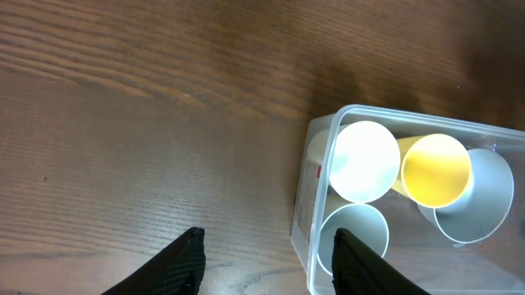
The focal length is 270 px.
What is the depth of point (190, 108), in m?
0.302
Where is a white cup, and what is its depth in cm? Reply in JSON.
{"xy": [367, 156], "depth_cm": 26.2}
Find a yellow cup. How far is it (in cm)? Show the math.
Position in the image: (435, 175)
Edges: (429, 207), (436, 134)
Apparent size = √((436 - 429)² + (207 - 134)²) = 73 px
True size ≈ 7.4 cm
Depth = focal length × true size / apparent size = 270 × 7.4 / 73 = 27.4 cm
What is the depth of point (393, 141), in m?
0.251
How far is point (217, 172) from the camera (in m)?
0.315
